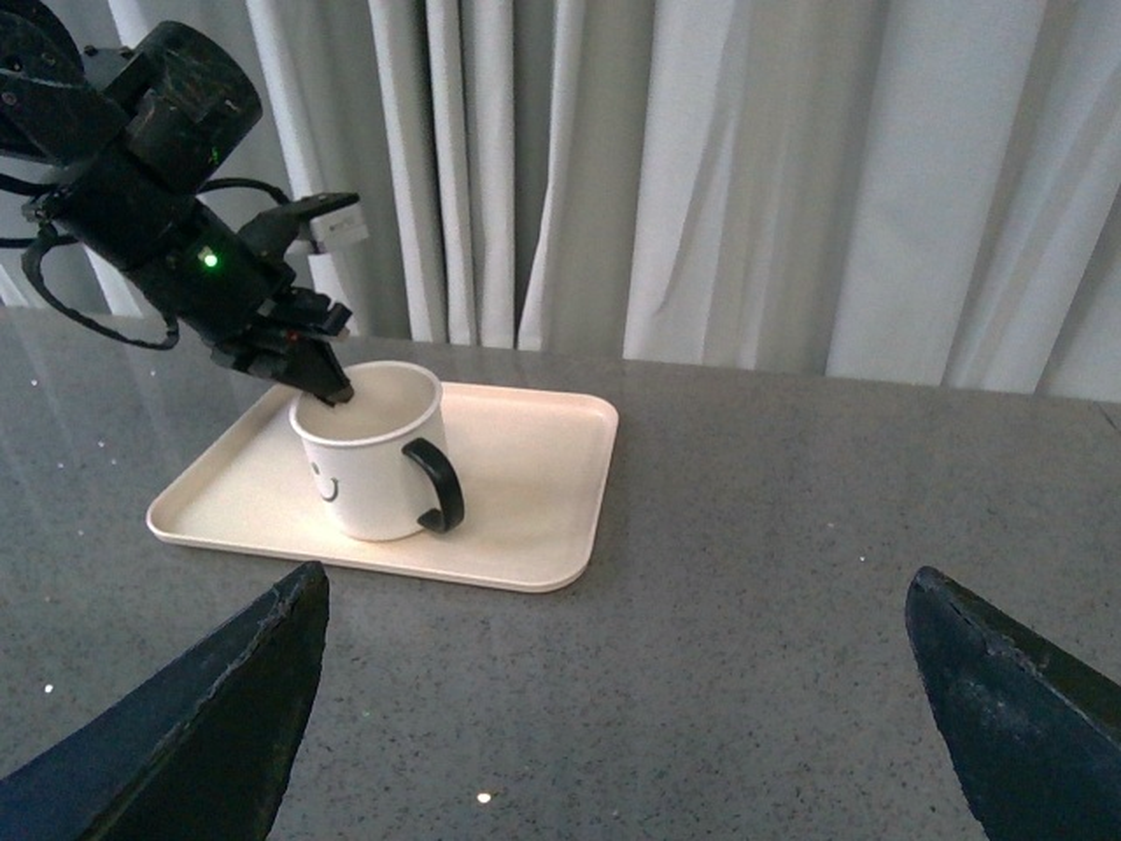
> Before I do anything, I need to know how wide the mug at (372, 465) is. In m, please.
Around 0.086 metres, I'd say.
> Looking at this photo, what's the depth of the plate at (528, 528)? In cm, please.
Close to 47.2 centimetres.
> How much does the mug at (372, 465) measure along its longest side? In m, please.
close to 0.122 metres
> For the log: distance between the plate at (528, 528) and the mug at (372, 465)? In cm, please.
Just about 11.5 centimetres.
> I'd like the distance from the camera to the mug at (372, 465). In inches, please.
16.5 inches from the camera.
